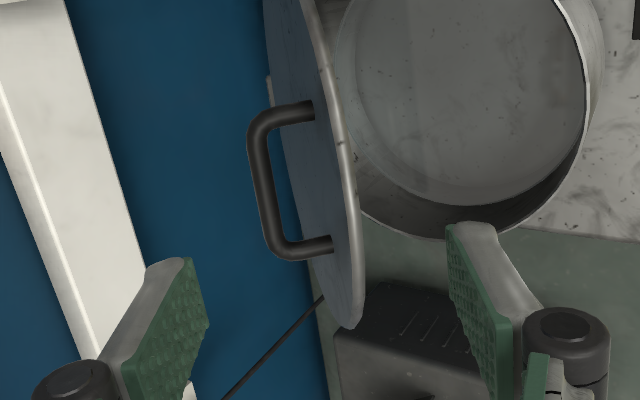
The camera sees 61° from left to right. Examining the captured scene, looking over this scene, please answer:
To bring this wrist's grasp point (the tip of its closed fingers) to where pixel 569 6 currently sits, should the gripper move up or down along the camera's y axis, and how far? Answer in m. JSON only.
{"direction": "up", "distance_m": 0.135}

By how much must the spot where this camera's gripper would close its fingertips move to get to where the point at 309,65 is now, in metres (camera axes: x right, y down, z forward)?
(-0.005, -0.084, 0.078)

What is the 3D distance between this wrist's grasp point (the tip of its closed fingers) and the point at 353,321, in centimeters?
12.1

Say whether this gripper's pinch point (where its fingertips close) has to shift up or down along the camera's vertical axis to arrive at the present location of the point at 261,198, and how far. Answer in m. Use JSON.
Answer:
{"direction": "up", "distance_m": 0.027}

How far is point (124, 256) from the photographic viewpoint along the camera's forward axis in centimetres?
47.8

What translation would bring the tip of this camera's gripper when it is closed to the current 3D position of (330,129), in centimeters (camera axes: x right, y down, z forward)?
(0.4, -5.4, 6.2)

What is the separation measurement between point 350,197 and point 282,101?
6.33 inches

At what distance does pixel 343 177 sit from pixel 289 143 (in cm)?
16.2

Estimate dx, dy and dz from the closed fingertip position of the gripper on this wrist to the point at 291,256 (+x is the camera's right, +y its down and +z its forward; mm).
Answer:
(-15, 2, 115)

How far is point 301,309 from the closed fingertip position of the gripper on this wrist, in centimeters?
64.7

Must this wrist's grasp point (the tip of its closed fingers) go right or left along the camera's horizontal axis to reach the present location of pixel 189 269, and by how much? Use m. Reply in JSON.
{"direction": "left", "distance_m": 0.038}

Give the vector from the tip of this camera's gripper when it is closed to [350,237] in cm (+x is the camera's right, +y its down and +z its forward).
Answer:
(1.2, -1.1, 7.1)

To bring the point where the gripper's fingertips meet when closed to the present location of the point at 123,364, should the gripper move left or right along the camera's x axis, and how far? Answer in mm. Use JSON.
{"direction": "left", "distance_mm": 43}

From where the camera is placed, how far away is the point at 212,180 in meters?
0.608

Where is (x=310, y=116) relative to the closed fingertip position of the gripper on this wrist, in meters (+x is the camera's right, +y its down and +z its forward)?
(-0.005, -0.064, 0.091)

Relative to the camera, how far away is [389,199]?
446mm

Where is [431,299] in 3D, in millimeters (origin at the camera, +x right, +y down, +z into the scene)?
(130, 116, 637)

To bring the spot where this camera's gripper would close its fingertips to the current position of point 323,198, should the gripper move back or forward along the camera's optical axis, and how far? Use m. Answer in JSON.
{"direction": "forward", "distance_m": 0.118}

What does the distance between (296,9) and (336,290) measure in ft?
0.480

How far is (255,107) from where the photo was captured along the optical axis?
0.654 m
